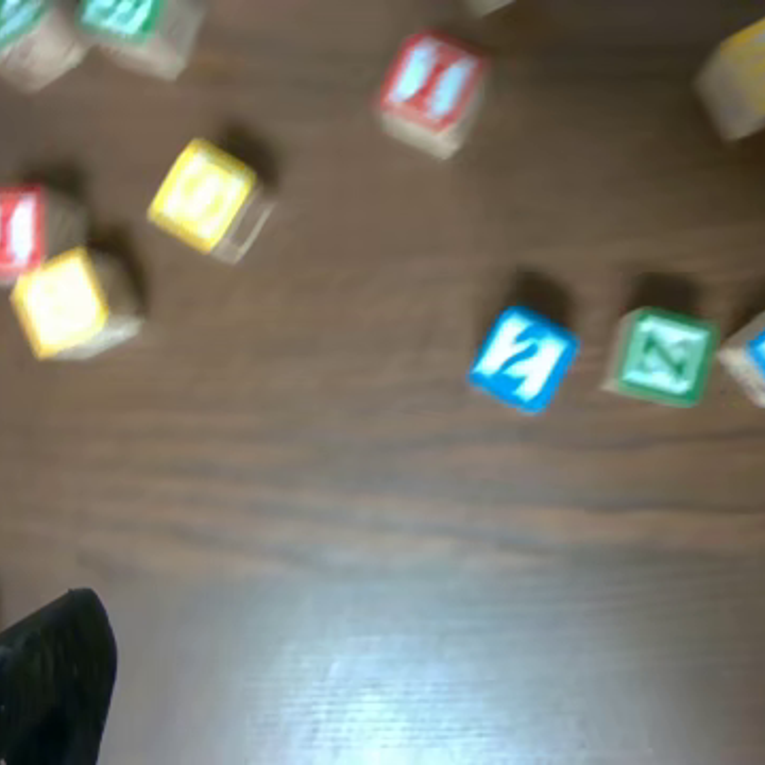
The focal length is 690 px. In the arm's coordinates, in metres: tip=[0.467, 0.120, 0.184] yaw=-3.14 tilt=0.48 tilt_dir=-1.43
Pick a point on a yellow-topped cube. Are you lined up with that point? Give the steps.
Yellow-topped cube: pixel (209, 209)
Where the gripper would land: (476, 484)
Error right in the image: about -0.100 m
Error up in the image: about 0.105 m
Image right, in the arm's axes = (cos(yaw), sin(yaw)) = (cos(-3.14), sin(-3.14)) = (-1.000, -0.002)
Image up, in the arm's axes = (-sin(yaw), cos(yaw)) = (0.002, -1.000)
Move = error right * image right + error up * image up = -0.100 * (-1.000, -0.002) + 0.105 * (0.002, -1.000) = (0.100, -0.105) m
Target = tip + move = (0.467, 0.120) + (0.100, -0.105) = (0.567, 0.015) m
Distance to move = sqrt(0.100^2 + (-0.105)^2) = 0.145 m
Lined up (within 0.02 m)? 0.145 >= 0.02, so no
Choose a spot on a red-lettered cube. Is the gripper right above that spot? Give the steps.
Red-lettered cube: pixel (26, 224)
Where the gripper would land: (476, 484)
Error right in the image: about -0.172 m
Error up in the image: about 0.099 m
Image right, in the arm's axes = (cos(yaw), sin(yaw)) = (cos(-3.14), sin(-3.14)) = (-1.000, -0.002)
Image up, in the arm's axes = (-sin(yaw), cos(yaw)) = (0.002, -1.000)
Move = error right * image right + error up * image up = -0.172 * (-1.000, -0.002) + 0.099 * (0.002, -1.000) = (0.172, -0.099) m
Target = tip + move = (0.467, 0.120) + (0.172, -0.099) = (0.639, 0.021) m
Distance to move = sqrt(0.172^2 + (-0.099)^2) = 0.198 m
Lined up (within 0.02 m)? 0.198 >= 0.02, so no
